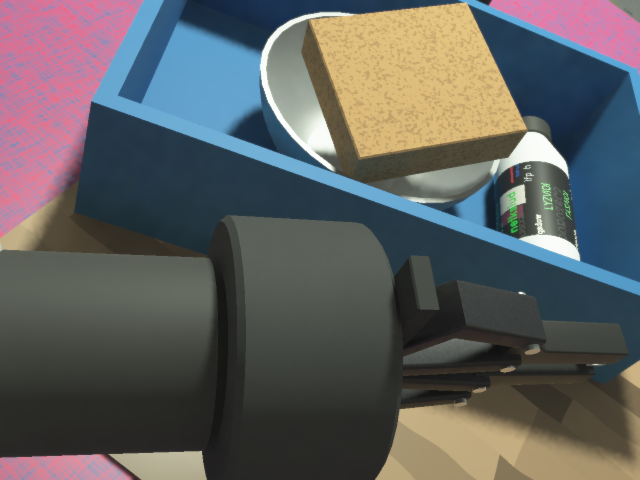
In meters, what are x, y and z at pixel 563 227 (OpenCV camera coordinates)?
(0.134, -0.007, 0.399)

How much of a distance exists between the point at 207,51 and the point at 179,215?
15.0 centimetres

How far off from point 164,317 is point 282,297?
31mm

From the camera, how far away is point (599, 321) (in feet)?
1.19

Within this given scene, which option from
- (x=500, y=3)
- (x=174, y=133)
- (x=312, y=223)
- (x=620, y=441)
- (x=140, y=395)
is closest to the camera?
(x=140, y=395)

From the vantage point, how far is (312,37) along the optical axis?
367 mm

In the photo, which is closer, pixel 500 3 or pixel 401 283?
pixel 401 283

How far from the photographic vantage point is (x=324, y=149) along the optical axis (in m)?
0.43

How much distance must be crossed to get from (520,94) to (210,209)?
0.26 metres

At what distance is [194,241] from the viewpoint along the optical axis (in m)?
0.35

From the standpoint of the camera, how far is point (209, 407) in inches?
7.28

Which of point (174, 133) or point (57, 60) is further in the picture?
point (57, 60)

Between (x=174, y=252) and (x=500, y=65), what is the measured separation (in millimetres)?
259

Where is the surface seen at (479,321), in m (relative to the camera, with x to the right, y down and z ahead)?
(0.043, 0.022, 0.196)

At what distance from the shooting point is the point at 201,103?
420 millimetres

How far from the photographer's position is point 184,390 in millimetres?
182

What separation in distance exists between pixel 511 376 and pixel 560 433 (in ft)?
0.52

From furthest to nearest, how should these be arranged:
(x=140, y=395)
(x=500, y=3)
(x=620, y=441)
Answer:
(x=500, y=3) > (x=620, y=441) > (x=140, y=395)

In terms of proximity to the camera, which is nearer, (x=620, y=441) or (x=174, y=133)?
(x=174, y=133)

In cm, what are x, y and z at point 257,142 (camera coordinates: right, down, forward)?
(-3.6, -5.6, 41.8)

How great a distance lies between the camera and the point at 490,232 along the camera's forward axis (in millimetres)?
333

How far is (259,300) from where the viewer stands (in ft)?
0.58

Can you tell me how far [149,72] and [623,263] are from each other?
0.29 metres
